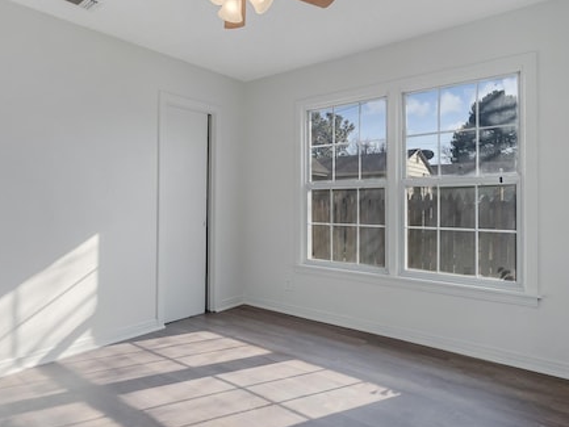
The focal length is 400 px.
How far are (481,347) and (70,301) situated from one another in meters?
3.26

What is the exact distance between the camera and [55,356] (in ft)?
10.3

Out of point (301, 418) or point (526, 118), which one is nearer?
point (301, 418)

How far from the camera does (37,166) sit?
2975 mm

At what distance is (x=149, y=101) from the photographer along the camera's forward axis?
145 inches

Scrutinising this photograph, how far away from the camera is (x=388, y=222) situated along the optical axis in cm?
364

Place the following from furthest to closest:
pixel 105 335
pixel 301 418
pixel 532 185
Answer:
1. pixel 105 335
2. pixel 532 185
3. pixel 301 418

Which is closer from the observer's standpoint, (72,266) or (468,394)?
(468,394)

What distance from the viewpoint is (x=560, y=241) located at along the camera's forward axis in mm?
2796

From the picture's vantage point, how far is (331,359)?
3.15 metres

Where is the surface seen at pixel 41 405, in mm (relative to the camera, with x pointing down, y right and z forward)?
(1154, -1468, 2457)

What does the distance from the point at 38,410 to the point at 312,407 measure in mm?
1613

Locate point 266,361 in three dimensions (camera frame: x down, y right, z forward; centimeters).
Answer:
(114, -14, 311)

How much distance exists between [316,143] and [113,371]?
110 inches

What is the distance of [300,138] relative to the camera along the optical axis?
13.9 ft

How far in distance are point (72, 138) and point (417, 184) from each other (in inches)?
114

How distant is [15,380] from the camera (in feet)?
9.13

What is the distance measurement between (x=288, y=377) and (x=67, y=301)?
6.03ft

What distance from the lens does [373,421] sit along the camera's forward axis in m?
2.30

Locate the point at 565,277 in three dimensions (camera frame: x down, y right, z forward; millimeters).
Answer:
(443, 1954, 2782)

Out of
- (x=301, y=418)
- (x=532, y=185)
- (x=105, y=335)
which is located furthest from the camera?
(x=105, y=335)

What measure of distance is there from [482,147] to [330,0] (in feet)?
6.13
